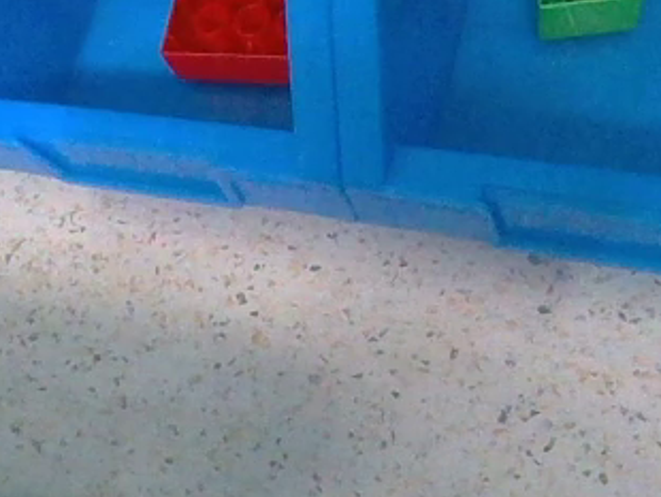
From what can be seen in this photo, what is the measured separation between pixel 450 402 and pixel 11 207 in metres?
0.191

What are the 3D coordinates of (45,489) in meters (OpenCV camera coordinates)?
(-0.102, 0.087, 0.288)

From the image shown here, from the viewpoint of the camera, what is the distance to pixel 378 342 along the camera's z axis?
0.918 ft

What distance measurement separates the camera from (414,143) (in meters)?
0.263

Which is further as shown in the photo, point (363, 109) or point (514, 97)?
point (514, 97)

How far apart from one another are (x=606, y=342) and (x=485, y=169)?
2.94 inches

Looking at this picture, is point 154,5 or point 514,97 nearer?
point 514,97

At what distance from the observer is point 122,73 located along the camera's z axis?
0.334 m

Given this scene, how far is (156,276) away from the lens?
306 millimetres

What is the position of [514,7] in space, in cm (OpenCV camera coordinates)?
(6.4, -8.4, 30.4)

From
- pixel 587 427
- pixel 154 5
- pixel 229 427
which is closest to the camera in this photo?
pixel 587 427

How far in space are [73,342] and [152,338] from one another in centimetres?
3.2

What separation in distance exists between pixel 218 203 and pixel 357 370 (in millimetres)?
73

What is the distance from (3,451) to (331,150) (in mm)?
170

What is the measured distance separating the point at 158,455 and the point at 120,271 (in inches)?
2.81

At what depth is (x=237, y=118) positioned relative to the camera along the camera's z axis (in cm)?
31.5

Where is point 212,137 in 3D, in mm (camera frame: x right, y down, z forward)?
(-36, -33, 254)

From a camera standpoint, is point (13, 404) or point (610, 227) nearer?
point (610, 227)

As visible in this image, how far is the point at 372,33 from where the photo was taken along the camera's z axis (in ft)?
0.682

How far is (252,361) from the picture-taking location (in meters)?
0.287

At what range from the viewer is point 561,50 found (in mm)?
296

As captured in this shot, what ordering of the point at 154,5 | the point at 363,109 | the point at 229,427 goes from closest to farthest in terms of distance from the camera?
the point at 363,109
the point at 229,427
the point at 154,5

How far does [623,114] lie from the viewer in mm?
283
